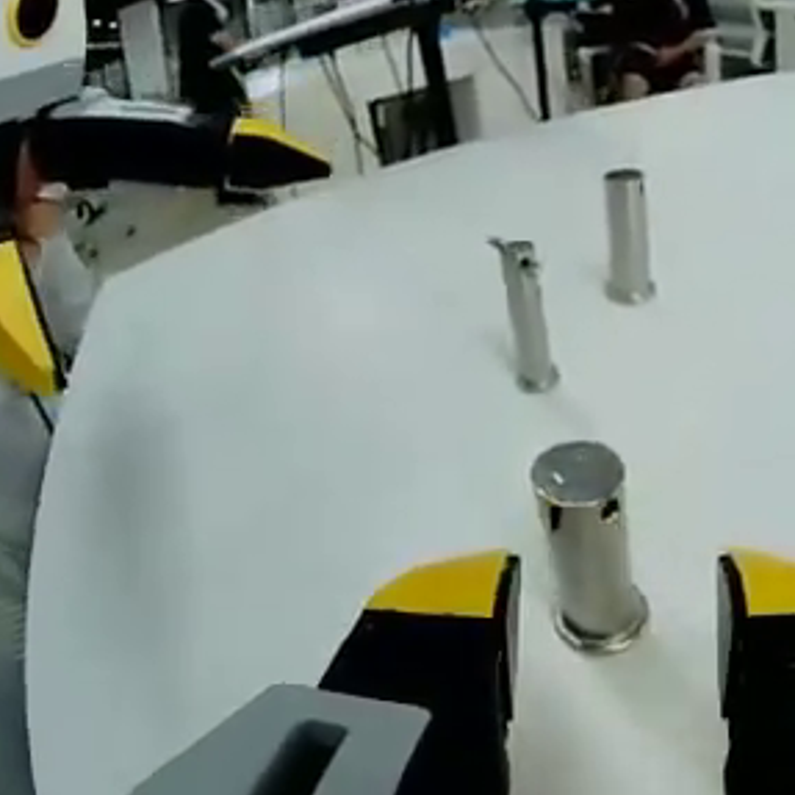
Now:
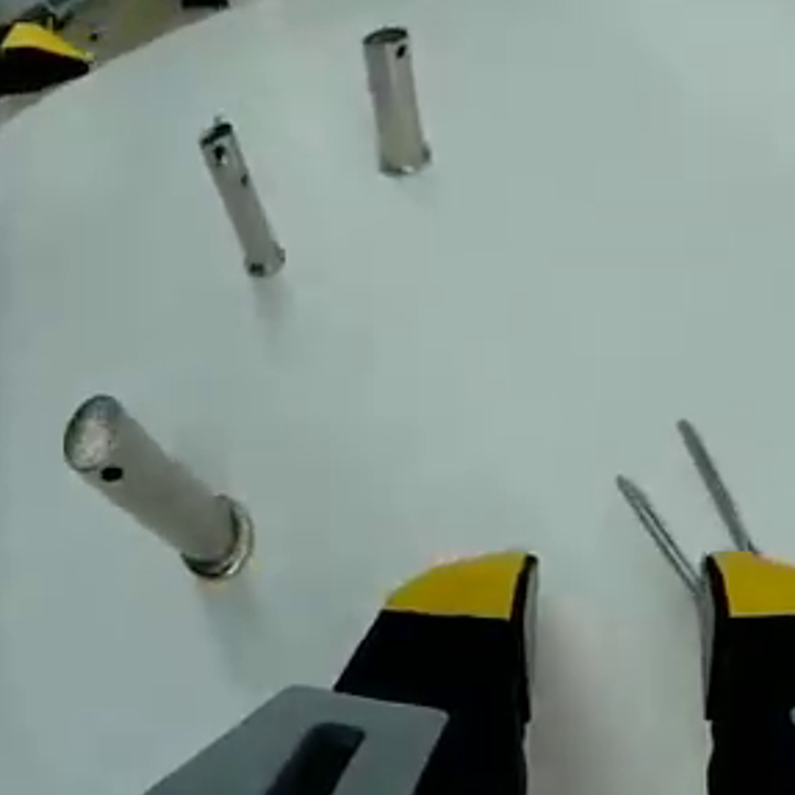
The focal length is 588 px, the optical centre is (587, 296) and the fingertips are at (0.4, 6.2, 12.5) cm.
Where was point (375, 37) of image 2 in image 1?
[615, 175]
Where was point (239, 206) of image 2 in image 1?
[527, 320]
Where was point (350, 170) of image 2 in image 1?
[579, 303]
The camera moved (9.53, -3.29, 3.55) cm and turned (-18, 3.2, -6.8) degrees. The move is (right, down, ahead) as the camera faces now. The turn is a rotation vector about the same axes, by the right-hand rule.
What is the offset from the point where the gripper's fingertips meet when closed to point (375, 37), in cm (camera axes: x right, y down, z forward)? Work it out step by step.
Match in image 1: (615, 175)
Lens distortion: too large to triangulate
Depth by eye ≈ 21.1 cm
Right of the camera ≈ -8.6 cm
Down from the camera ≈ -10.6 cm
Offset = (right, down, depth) − fingertips = (-8.6, -10.6, 21.1) − (0.4, 6.2, 12.5) = (-9.0, -16.8, 8.6) cm
Would the fingertips close on that exact spot? no
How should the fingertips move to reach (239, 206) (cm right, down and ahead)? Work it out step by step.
Match in image 1: (527, 320)
Lens distortion: too large to triangulate
Depth by eye ≈ 18.6 cm
Right of the camera ≈ -12.8 cm
Down from the camera ≈ -3.3 cm
Offset = (right, down, depth) − fingertips = (-12.8, -3.3, 18.6) − (0.4, 6.2, 12.5) = (-13.2, -9.5, 6.1) cm
Would the fingertips close on that exact spot? no
